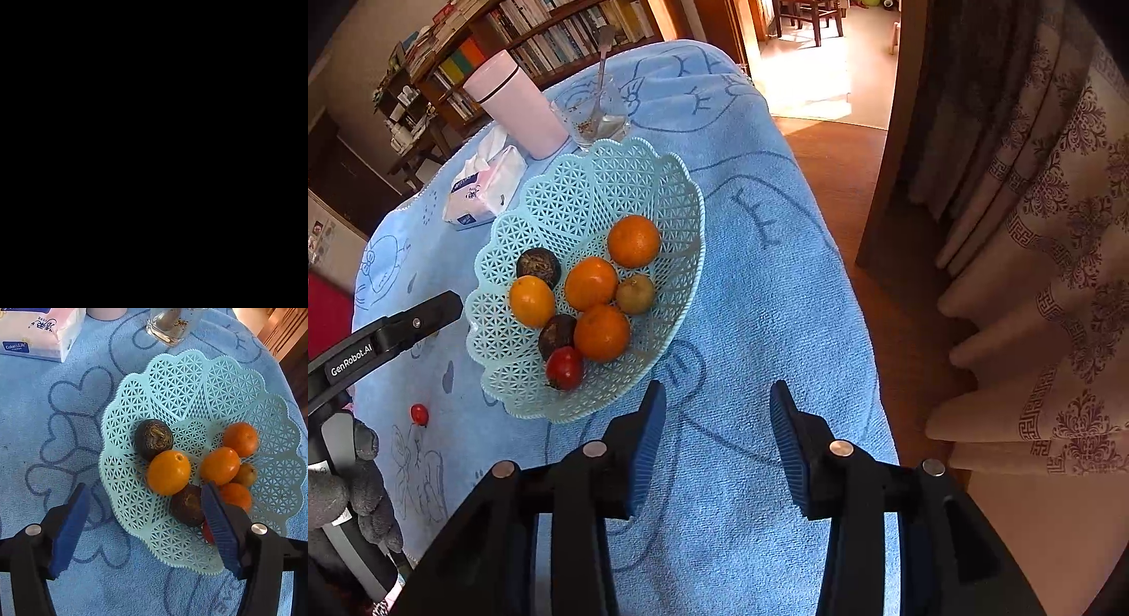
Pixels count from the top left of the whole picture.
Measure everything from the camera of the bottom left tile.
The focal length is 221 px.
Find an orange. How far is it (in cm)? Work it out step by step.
Position in the image: (168, 472)
Edge pixels: (152, 491), (185, 456)
Size in the image = √((185 - 152)² + (491 - 456)²) = 48 px
Physical size ≈ 4.2 cm
Distance from the camera = focal length · physical size / size in the image = 221 · 4.2 / 48 = 19.3 cm
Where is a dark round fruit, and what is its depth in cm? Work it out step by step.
Position in the image: (154, 439)
Edge pixels: (135, 448), (168, 427)
Size in the image = √((168 - 135)² + (448 - 427)²) = 39 px
Physical size ≈ 3.7 cm
Distance from the camera = focal length · physical size / size in the image = 221 · 3.7 / 39 = 21.0 cm
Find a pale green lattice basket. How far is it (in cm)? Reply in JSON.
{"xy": [184, 365], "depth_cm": 22.6}
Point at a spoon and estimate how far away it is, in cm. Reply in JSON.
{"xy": [177, 315], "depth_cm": 24.3}
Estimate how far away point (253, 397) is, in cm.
23.6
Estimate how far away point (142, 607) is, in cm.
16.0
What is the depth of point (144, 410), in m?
0.220
